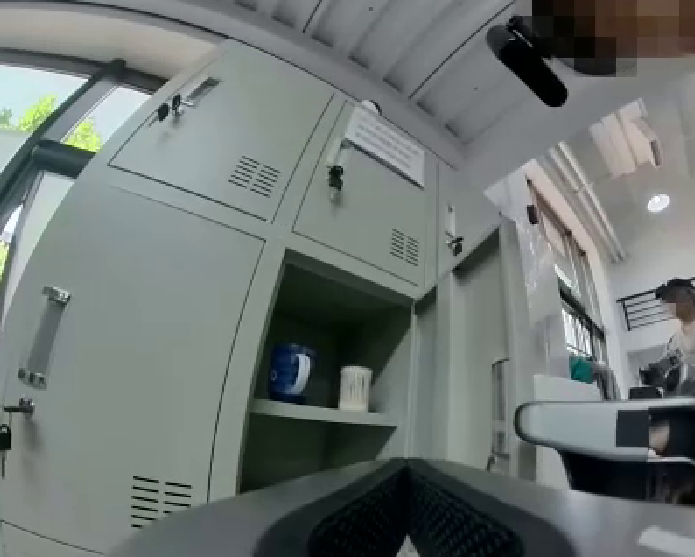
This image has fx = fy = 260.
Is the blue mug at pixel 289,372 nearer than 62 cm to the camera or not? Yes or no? yes
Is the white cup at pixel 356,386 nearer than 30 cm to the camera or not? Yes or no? no
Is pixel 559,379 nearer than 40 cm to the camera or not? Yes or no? no
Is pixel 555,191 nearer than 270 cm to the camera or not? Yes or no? no
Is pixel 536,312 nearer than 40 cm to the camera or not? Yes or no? no
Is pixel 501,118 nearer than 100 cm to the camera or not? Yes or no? no
